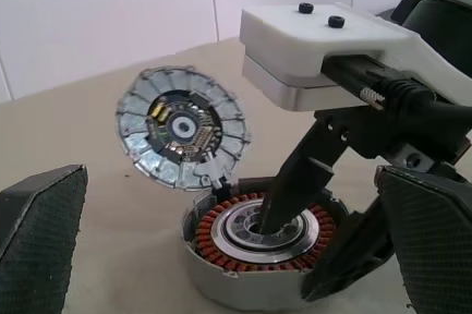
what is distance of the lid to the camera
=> I'd estimate 0.245 metres.
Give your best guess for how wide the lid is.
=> Somewhere near 0.078 metres.
